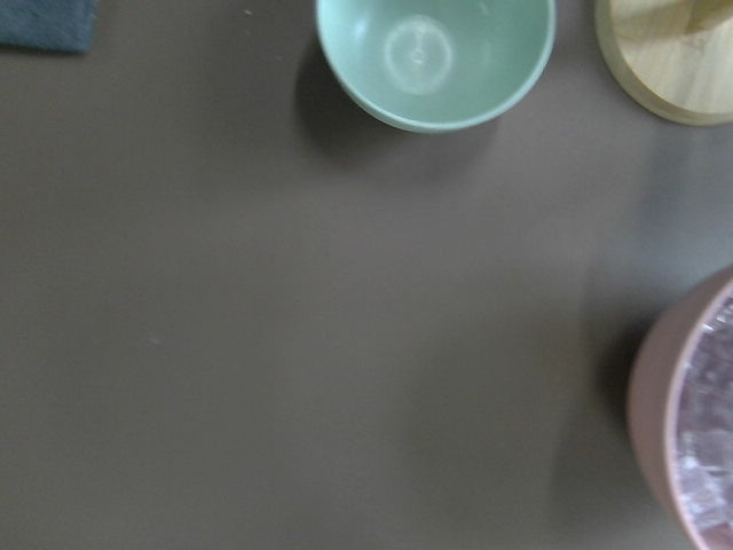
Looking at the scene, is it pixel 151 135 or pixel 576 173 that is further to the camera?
pixel 576 173

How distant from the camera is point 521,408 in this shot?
0.349 m

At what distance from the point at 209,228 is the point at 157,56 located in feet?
0.376

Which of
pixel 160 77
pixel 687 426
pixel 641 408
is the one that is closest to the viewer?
pixel 641 408

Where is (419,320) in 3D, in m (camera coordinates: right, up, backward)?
(0.034, -0.031, -0.345)

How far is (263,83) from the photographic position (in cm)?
34.3

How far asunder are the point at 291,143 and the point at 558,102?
0.182 meters

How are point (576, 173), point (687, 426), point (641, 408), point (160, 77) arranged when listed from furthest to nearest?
point (576, 173)
point (160, 77)
point (687, 426)
point (641, 408)

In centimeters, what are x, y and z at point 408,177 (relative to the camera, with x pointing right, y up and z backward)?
(2.7, 6.3, -34.8)

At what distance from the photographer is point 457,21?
13.50 inches

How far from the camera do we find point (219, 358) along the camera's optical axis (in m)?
0.332

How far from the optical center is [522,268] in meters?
0.352

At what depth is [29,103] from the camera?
329 mm

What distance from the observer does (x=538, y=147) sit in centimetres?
35.7

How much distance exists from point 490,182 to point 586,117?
82mm

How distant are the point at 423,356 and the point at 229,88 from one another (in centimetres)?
21.3

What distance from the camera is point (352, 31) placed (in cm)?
33.4

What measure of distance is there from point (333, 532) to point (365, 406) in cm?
8.1

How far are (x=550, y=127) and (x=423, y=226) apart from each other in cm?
11.1

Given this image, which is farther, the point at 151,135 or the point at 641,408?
the point at 151,135

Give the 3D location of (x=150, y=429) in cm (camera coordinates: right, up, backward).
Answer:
(-13.4, -9.6, -32.7)

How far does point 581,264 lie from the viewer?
0.356 metres
